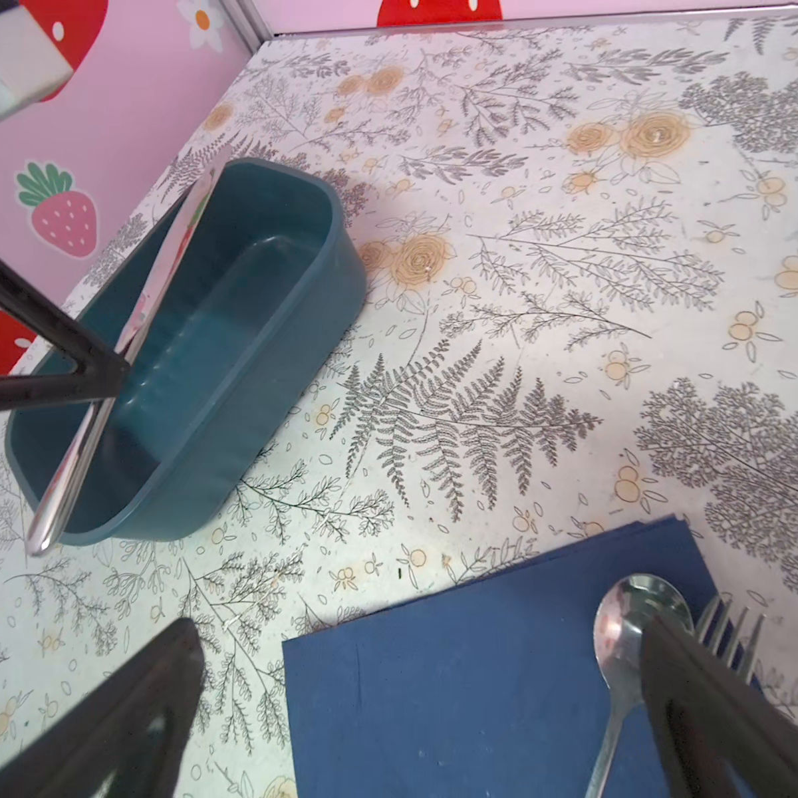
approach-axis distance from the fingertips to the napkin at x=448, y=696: 59 mm
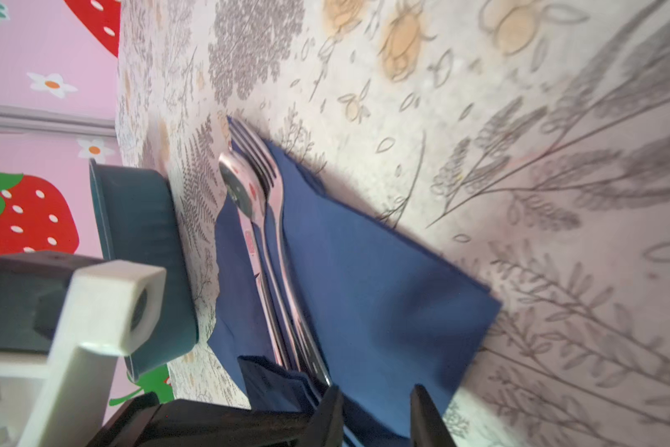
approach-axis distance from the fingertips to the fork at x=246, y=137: 116 mm
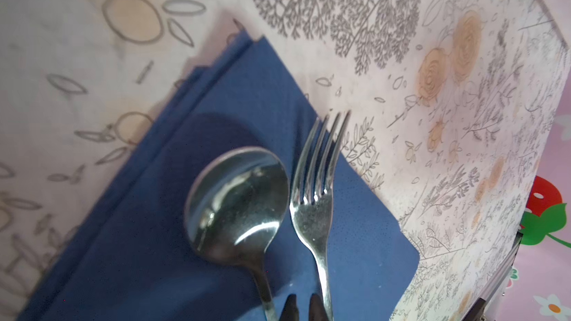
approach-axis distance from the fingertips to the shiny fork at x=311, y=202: 20 mm
